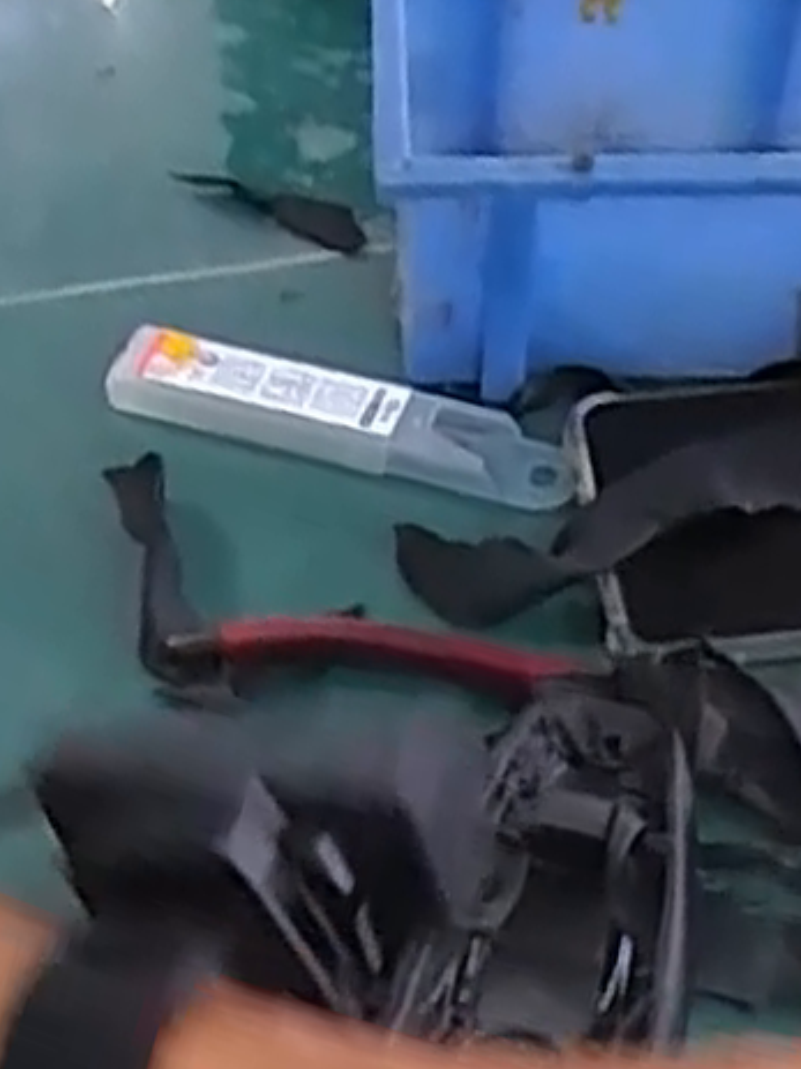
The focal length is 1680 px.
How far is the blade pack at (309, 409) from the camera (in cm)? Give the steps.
Endpoints: (112, 364), (572, 475)
Physical span ≈ 12.5 cm
Span in pixels = √((572 - 112)² + (475 - 364)²) = 473 px
Distance from the camera = focal length · physical span / span in pixels = 1680 · 12.5 / 473 = 44.4 cm
